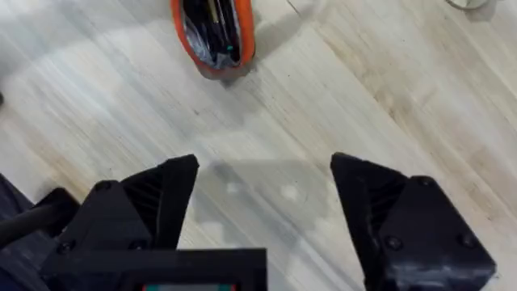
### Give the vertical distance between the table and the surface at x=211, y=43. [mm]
45

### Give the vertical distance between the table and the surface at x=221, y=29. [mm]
43

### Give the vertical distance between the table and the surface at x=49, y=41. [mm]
0

